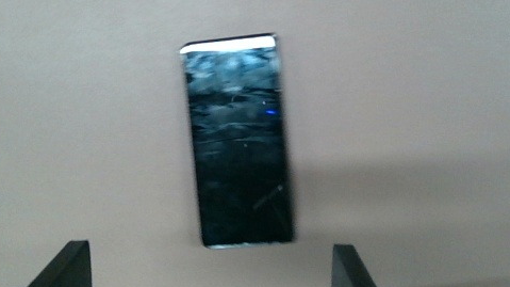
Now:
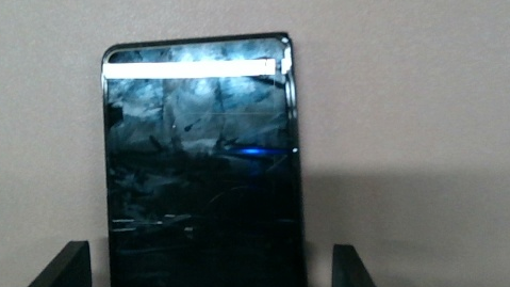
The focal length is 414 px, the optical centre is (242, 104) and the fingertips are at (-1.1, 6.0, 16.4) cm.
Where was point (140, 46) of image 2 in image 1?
[197, 43]
